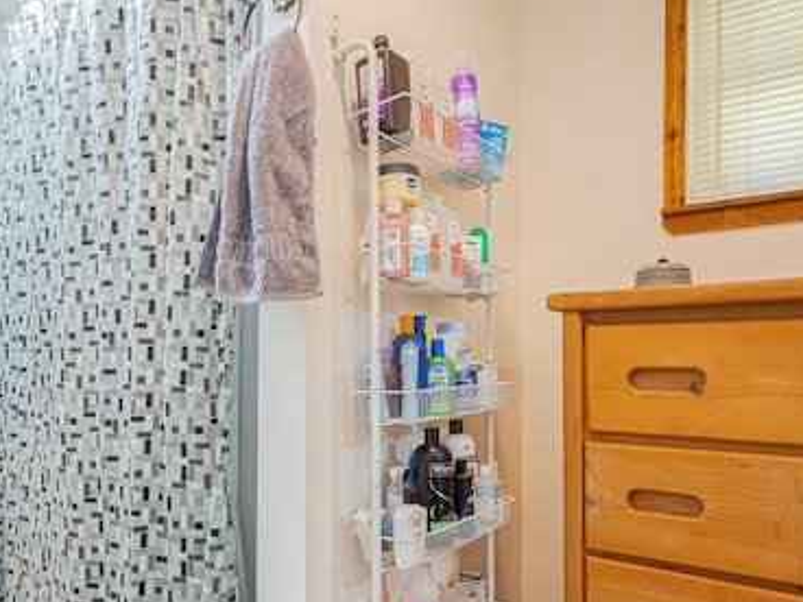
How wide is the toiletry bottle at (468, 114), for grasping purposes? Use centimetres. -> 4.7 centimetres
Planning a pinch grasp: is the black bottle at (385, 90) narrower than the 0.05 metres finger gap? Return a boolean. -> false
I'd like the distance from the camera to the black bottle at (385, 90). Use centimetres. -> 105.4 centimetres
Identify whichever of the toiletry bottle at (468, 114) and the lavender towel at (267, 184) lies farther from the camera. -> the toiletry bottle
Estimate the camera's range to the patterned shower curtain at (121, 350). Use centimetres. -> 130.6 centimetres
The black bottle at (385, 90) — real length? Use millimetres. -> 154 millimetres
